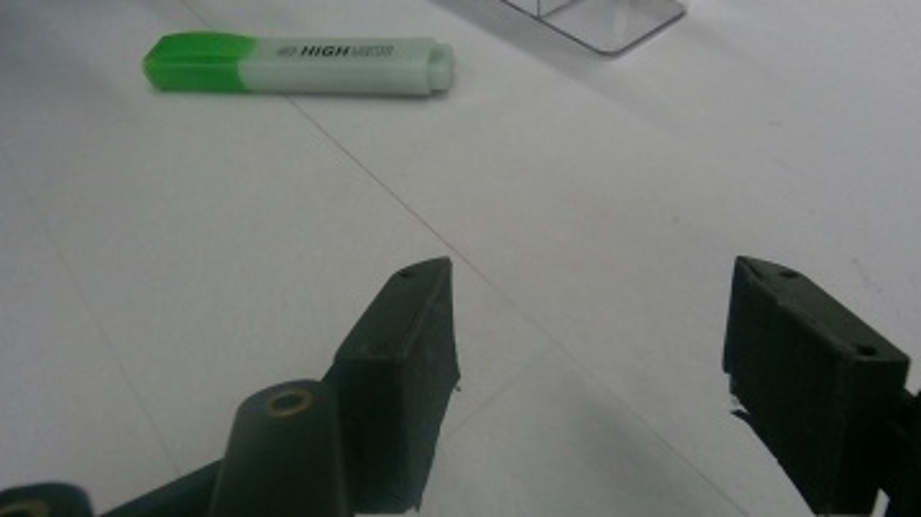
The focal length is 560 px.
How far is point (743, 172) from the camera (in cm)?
19.6
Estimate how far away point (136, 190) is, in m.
0.19
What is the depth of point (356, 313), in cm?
16.3
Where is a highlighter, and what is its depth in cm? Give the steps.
Location: (198, 60)
Opposite edges: (144, 60), (451, 66)
Size in the image = √((451 − 144)² + (66 − 60)²) = 307 px
Actual size ≈ 12.2 cm
Distance from the camera = focal length × actual size / size in the image = 560 × 12.2 / 307 = 22.3 cm
